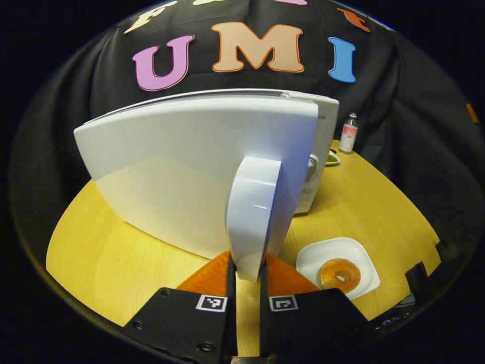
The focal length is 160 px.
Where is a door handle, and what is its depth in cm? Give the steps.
Position in the image: (254, 212)
Opposite edges: (226, 213), (269, 221)
Size in the image = sqrt((269 - 226)^2 + (221 - 213)^2) = 44 px
Real size: about 1.9 cm
Depth = focal length * real size / size in the image = 160 * 1.9 / 44 = 6.9 cm
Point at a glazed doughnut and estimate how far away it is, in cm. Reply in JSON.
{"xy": [339, 274], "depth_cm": 17.3}
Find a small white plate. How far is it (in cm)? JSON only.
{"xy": [359, 253], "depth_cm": 20.9}
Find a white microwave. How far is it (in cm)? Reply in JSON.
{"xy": [325, 131], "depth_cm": 18.8}
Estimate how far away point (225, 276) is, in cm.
9.1
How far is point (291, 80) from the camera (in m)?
0.482
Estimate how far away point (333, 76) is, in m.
0.437
